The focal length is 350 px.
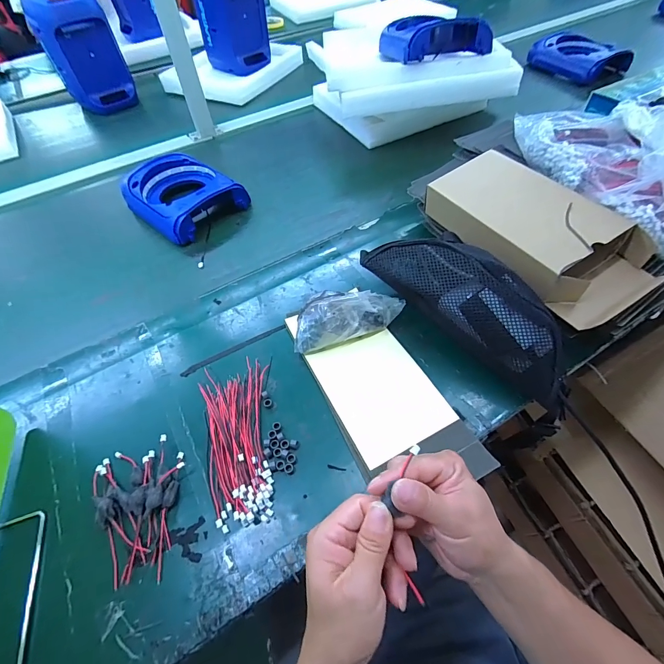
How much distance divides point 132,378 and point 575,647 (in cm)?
52.5

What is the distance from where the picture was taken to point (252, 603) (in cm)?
31.4

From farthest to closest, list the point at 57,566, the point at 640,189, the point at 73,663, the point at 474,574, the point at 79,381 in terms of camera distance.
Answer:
the point at 79,381
the point at 640,189
the point at 57,566
the point at 73,663
the point at 474,574

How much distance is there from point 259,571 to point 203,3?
3.887 feet

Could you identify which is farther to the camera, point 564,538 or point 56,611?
point 564,538

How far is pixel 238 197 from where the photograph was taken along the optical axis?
639 millimetres

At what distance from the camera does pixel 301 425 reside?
0.412 m

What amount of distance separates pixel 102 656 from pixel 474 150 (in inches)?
31.26

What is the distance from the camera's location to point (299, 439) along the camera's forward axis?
400 millimetres

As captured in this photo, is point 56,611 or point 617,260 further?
point 617,260

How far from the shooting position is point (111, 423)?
1.408ft

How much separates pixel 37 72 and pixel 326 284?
1.259 meters

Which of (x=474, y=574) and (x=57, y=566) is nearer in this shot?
(x=474, y=574)

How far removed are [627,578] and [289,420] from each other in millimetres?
694

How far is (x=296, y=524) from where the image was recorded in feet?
1.151

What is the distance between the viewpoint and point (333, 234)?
611 millimetres

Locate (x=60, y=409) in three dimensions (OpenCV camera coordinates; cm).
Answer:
(-34.8, 10.0, 44.5)

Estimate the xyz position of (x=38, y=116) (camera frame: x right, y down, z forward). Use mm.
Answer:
(-763, -561, 903)

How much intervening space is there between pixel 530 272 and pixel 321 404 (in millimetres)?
308

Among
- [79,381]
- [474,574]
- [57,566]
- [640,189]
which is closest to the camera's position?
[474,574]

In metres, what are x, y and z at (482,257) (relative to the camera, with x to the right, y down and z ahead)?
(0.178, -0.088, 0.409)

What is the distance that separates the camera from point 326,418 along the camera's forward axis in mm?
414

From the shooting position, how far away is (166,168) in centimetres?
69.1
